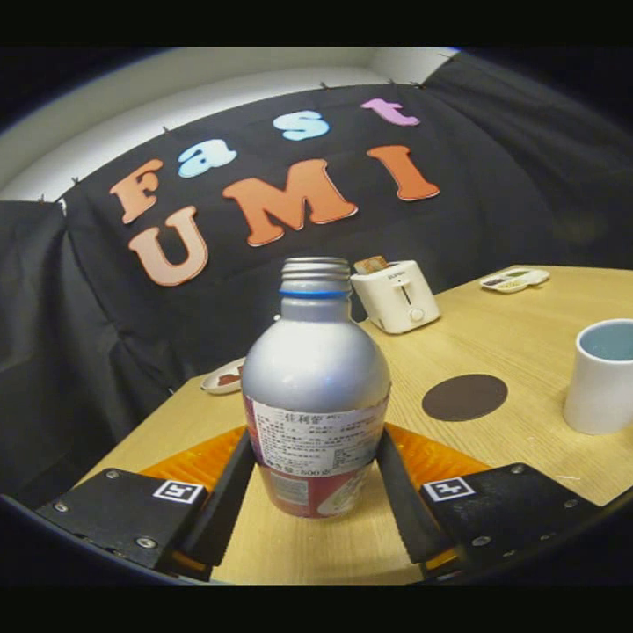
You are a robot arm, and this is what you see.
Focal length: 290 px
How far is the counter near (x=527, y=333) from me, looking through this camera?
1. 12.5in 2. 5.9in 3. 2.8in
1

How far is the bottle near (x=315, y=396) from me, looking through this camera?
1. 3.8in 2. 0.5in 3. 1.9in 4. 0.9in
1

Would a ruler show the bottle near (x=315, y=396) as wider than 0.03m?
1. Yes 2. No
1

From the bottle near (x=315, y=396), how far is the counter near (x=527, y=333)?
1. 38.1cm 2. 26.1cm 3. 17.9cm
1

